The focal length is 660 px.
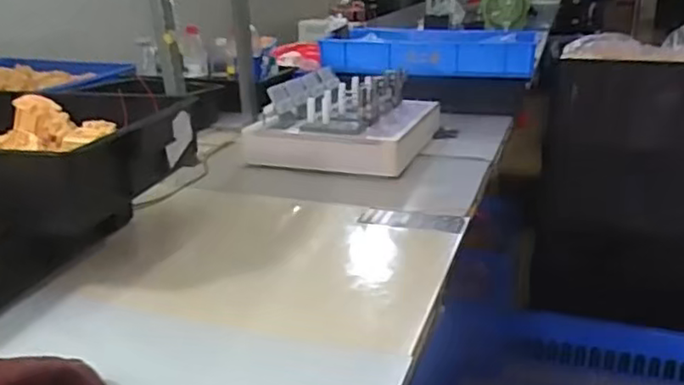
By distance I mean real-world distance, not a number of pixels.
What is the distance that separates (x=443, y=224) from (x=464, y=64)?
78.6 cm

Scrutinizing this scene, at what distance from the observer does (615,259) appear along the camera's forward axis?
69.33 inches

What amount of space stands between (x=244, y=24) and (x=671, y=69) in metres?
1.045

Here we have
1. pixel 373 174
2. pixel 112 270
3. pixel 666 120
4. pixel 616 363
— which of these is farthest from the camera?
pixel 666 120

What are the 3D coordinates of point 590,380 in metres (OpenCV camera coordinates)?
(0.536, 0.406, 1.417)

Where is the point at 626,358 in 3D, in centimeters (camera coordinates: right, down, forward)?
(59.8, 34.8, 137.8)

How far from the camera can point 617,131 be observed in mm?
1696

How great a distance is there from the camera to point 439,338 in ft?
3.931

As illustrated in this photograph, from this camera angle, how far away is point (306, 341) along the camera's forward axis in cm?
77.6

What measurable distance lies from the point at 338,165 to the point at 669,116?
94.2 cm

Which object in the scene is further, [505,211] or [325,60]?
[505,211]

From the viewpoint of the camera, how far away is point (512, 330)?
144.5cm

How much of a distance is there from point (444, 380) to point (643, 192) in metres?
0.825

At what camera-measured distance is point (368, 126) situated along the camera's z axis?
1.275 metres

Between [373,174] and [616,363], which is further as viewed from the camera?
[616,363]

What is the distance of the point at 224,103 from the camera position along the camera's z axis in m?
1.634

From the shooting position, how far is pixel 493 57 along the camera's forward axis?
1680 mm

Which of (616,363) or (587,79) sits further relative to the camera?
(587,79)

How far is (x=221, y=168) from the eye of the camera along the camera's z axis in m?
1.275

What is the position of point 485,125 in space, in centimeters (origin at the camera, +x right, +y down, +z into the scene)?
(35.0, -16.2, 159.6)

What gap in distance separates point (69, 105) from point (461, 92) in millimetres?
958

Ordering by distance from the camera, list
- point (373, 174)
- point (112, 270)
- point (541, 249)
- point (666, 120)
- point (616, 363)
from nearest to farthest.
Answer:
point (112, 270)
point (373, 174)
point (616, 363)
point (666, 120)
point (541, 249)

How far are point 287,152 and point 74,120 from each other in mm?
389
